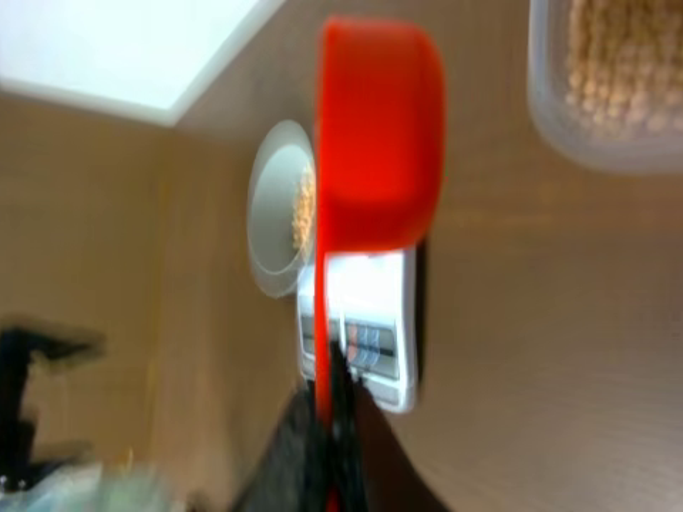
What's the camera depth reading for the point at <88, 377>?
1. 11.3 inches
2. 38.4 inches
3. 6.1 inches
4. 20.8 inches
2. 38.4 inches
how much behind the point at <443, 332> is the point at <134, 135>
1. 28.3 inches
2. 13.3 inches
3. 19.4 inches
1. 28.3 inches
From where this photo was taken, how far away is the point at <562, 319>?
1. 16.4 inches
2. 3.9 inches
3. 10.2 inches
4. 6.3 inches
3. 10.2 inches
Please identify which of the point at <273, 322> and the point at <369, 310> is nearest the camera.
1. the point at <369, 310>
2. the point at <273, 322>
1. the point at <369, 310>
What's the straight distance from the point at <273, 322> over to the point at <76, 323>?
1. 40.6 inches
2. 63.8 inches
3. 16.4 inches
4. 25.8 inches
4. 25.8 inches
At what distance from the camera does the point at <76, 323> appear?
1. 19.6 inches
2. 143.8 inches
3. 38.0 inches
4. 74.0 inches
3. 38.0 inches
